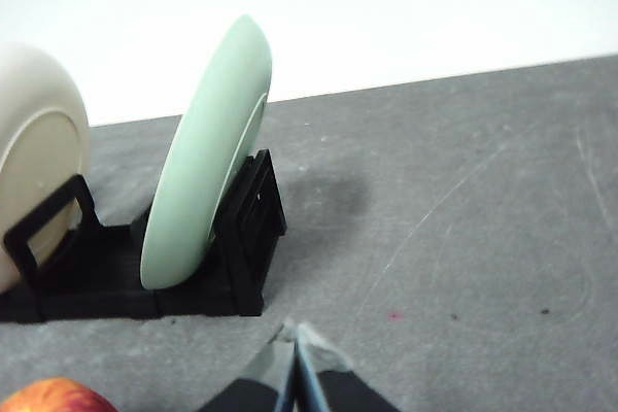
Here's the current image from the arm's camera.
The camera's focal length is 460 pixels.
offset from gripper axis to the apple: left: 0.108 meters; down: 0.069 meters
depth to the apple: 0.208 meters
